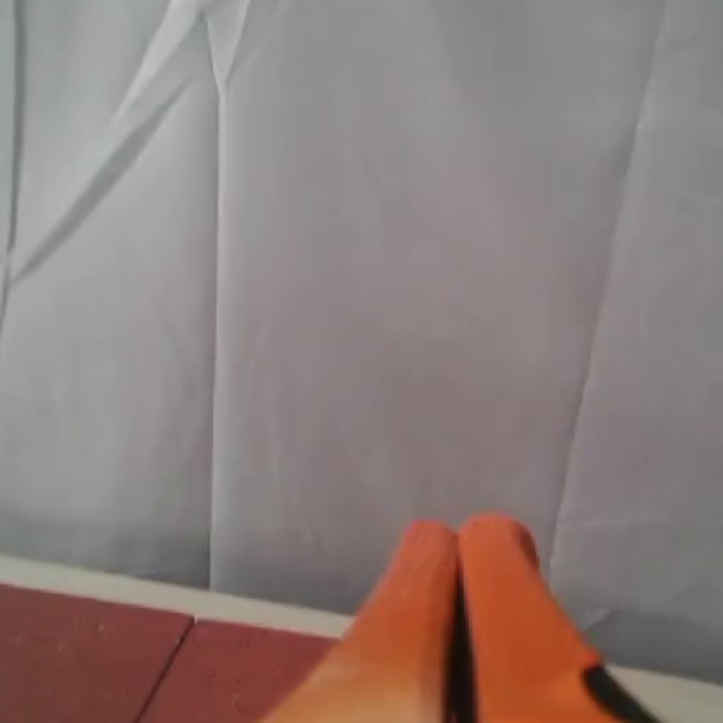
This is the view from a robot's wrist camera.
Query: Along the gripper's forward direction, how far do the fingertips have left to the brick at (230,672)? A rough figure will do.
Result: 29 cm
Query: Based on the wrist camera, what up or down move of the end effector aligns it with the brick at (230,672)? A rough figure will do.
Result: 26 cm down
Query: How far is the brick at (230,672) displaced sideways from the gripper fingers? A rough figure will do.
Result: 13 cm left
